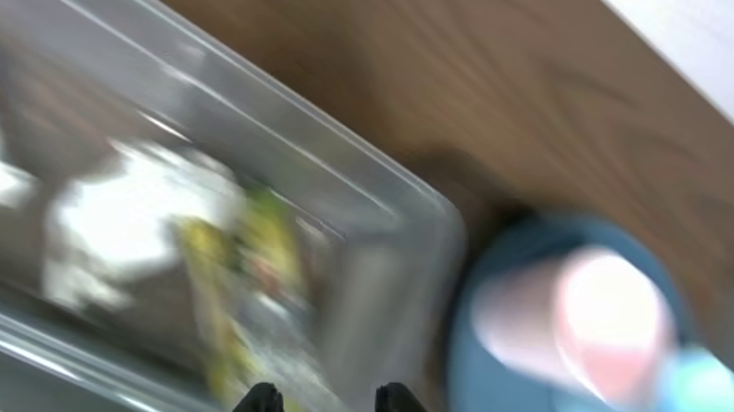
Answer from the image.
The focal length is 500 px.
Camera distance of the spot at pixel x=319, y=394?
233 millimeters
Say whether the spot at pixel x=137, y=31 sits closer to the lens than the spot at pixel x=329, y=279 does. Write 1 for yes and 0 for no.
1
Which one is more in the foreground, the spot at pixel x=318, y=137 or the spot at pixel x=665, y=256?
the spot at pixel x=318, y=137
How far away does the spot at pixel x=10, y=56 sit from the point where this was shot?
246 millimeters
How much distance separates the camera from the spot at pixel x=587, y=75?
441 millimeters
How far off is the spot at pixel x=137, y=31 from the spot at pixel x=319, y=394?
181 millimeters
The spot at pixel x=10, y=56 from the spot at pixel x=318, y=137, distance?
170 millimeters
